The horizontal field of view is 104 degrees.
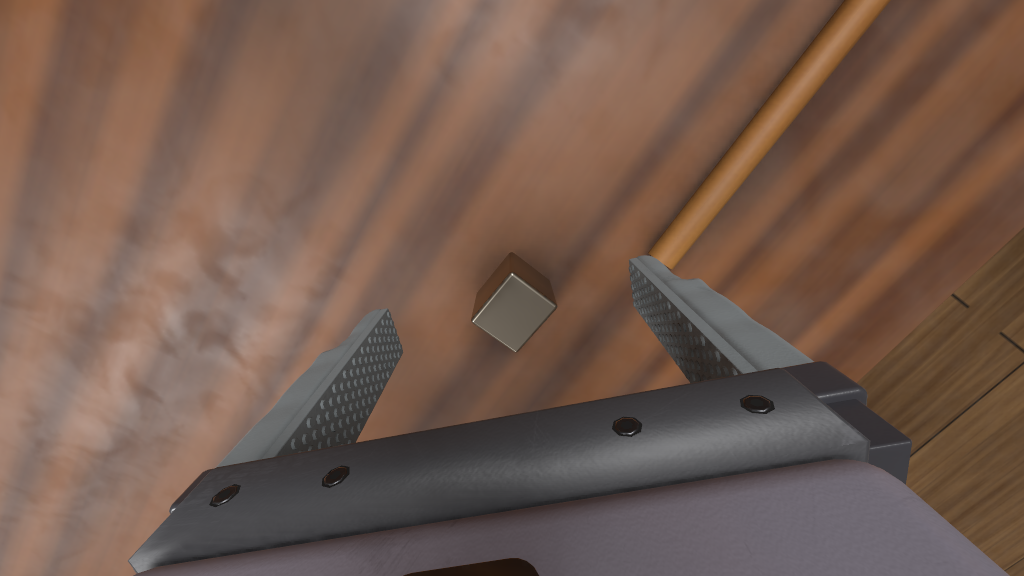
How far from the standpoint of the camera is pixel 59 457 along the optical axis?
27.4 cm

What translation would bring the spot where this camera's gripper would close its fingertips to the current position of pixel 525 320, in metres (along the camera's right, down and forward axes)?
(0.007, 0.007, 0.012)

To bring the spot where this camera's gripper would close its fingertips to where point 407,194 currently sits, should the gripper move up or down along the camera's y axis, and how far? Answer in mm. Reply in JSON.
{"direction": "up", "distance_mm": 59}

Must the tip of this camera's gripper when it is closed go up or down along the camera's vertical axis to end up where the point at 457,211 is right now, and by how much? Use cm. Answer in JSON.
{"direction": "up", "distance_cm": 5.1}

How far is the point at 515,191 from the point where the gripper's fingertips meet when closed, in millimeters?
68

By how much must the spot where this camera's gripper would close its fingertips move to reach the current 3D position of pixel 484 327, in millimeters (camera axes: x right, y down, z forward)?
(-13, 11, 14)

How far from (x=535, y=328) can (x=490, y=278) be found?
4.3 centimetres

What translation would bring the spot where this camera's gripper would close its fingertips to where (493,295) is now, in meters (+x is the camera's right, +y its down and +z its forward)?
(-0.009, -0.005, 0.008)

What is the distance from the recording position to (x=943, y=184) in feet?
0.710

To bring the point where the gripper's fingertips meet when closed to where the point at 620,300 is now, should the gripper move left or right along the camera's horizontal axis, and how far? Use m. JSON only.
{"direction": "right", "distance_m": 0.065}

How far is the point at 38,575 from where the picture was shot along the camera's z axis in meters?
0.312

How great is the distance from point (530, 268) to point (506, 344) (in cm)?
4.6

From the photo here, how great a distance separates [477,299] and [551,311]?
0.044m

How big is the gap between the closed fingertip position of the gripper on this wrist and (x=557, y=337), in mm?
70

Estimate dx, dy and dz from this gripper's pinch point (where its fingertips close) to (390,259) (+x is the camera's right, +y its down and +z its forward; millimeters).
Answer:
(-69, -25, 43)

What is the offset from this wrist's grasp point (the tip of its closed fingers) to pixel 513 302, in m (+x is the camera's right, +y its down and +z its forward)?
(0.001, -0.002, 0.009)

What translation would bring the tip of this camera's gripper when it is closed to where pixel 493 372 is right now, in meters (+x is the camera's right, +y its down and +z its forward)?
(-0.011, 0.045, 0.068)

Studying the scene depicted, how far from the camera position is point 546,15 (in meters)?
0.189

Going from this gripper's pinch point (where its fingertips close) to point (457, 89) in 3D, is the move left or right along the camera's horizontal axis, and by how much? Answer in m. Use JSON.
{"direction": "left", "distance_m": 0.027}

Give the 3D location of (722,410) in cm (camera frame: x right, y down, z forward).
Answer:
(3.4, 2.0, 6.4)
